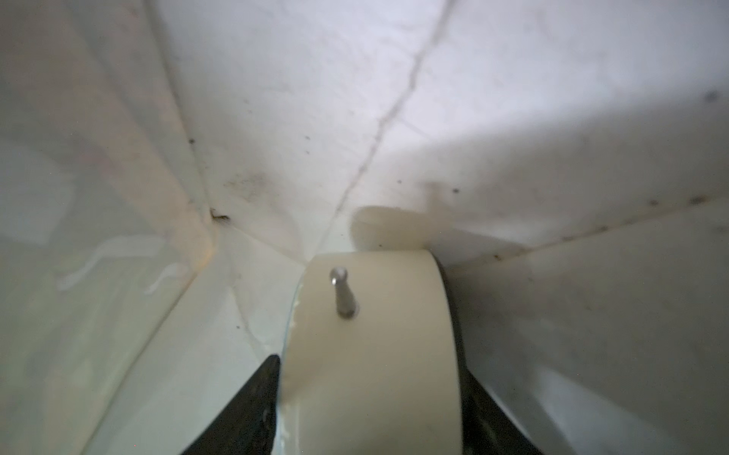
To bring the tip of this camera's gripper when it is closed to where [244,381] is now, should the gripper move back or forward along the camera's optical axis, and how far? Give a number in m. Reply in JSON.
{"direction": "forward", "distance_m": 0.045}

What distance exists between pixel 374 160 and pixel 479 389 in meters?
0.071

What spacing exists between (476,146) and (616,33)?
27 mm

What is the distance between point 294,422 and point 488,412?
5.1cm

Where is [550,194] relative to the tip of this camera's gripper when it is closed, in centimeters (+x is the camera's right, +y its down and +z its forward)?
(4.7, -5.8, -3.1)

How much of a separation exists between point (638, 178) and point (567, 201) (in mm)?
13

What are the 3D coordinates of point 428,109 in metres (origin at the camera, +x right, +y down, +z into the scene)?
(0.016, -0.025, 0.060)

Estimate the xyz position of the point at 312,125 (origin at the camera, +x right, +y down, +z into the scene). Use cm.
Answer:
(-1.4, -2.8, 7.8)

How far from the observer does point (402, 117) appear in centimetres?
6.5

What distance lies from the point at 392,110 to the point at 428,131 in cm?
1.0

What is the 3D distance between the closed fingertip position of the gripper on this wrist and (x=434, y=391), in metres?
0.033

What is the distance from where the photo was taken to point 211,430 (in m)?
0.062

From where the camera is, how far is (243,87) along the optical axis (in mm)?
73

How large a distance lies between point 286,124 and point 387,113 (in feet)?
0.113

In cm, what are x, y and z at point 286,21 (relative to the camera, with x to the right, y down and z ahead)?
(-1.6, -4.1, 5.5)

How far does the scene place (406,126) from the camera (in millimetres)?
66

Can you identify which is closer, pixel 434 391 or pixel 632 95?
pixel 632 95

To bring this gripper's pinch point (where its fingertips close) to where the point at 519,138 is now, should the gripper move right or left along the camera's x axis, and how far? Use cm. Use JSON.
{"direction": "right", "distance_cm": 3.5}

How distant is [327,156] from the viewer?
0.089m

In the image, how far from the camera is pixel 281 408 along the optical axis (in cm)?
7.0

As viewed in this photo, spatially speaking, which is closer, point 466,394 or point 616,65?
point 616,65

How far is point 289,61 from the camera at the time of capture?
0.206 feet

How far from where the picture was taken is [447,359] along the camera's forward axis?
73 millimetres

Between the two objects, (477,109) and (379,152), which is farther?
(379,152)

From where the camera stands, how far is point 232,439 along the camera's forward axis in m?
0.062
